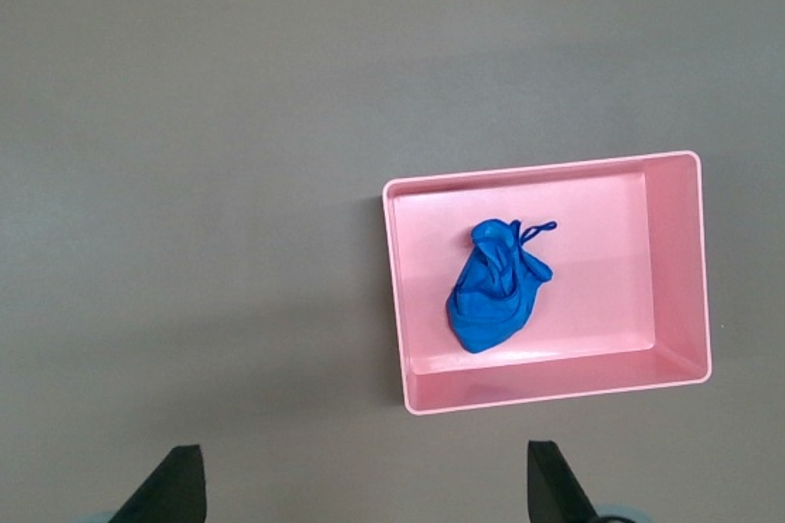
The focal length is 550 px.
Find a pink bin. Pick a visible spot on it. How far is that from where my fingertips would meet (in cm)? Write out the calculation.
Where the fingertips would meet: at (366, 453), depth ≈ 16.4 cm
Pink bin: at (617, 322), depth ≈ 64.9 cm
Ahead = object depth - fingertip depth = 64.9 - 16.4 = 48.5 cm
Right of the fingertips ≈ 26.6 cm
Down from the fingertips ≈ 2.3 cm
Distance = √(ahead² + right² + down²) = √(48.5² + 26.6² + 2.3²) = 55.4 cm
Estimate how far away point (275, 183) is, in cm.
62.7
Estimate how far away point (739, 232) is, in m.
0.641
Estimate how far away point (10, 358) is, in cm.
63.9
